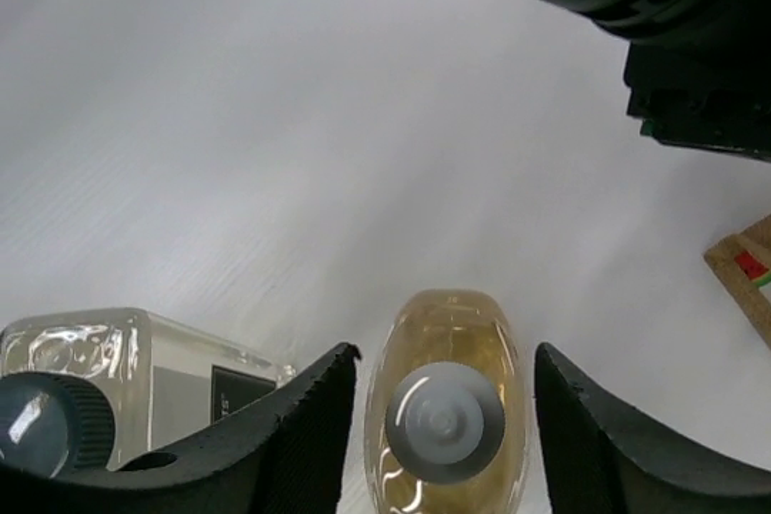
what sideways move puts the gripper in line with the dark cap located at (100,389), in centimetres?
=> 9.1 left
